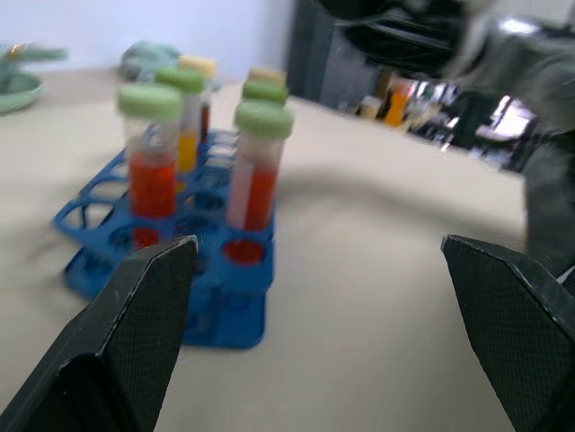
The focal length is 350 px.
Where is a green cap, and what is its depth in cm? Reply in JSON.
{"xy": [260, 119], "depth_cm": 19.5}
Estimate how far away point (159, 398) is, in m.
0.07
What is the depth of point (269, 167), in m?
0.22
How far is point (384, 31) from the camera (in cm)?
21.7
